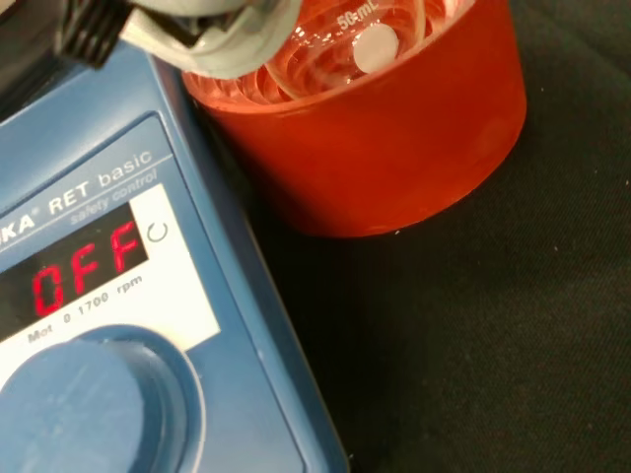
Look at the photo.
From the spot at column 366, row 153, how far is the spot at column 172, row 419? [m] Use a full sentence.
The direct distance between the spot at column 366, row 153 and the spot at column 172, row 419 works out to 0.079 m.
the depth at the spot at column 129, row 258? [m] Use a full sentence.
Measured from the camera, the spot at column 129, row 258 is 0.130 m away.
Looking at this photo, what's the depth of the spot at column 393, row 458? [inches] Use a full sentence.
Along the camera's viewing axis, the spot at column 393, row 458 is 5.2 in out.
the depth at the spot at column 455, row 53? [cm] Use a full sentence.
In this image, the depth of the spot at column 455, row 53 is roughly 14.3 cm.
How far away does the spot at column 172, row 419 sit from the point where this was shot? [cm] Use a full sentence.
In camera coordinates, the spot at column 172, row 419 has a depth of 10.8 cm.
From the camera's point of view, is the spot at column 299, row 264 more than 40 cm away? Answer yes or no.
no
